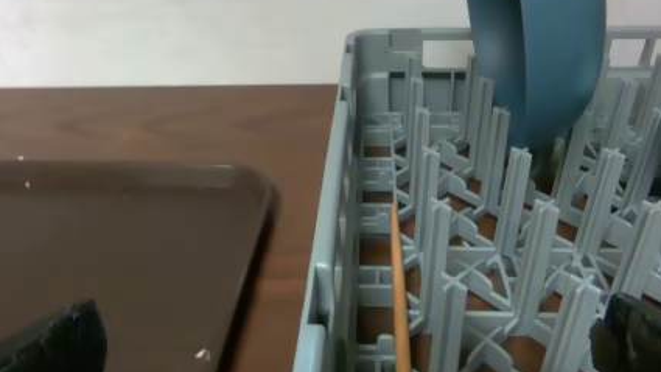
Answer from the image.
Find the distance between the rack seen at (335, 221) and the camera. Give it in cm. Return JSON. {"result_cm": 23.3}
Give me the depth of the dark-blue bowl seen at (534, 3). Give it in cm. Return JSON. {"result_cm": 23.4}
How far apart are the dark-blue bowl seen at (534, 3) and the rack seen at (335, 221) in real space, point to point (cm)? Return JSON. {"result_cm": 14.1}
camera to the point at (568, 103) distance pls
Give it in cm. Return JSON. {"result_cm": 26.8}
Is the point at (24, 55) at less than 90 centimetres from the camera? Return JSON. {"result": true}
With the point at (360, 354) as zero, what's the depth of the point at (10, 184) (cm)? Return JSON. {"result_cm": 17.9}
